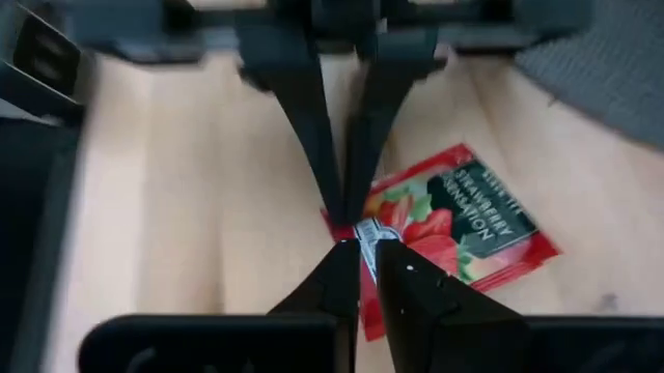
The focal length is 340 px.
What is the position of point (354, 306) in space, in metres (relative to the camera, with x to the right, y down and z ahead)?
(0.004, 0.023, 0.065)

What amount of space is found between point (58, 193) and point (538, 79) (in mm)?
268

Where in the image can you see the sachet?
[468, 233]

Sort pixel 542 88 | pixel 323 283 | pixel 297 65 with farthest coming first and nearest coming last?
pixel 542 88 > pixel 297 65 > pixel 323 283

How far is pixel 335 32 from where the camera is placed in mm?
140

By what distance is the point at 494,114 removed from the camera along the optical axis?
162 mm

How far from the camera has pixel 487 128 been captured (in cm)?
16.0

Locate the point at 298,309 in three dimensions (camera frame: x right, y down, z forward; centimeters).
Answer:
(-0.7, 2.2, 6.2)

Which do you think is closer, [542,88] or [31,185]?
[542,88]

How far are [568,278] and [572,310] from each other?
0.039 feet

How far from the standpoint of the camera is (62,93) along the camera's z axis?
0.199 meters

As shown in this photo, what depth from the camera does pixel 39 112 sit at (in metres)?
0.203

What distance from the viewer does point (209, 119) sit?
197 millimetres

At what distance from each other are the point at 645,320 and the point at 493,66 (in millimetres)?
160

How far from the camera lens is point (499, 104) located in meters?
0.163

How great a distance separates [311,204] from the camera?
16.5cm

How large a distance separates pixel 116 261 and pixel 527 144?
20.9 centimetres

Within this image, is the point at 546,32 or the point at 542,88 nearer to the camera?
the point at 546,32
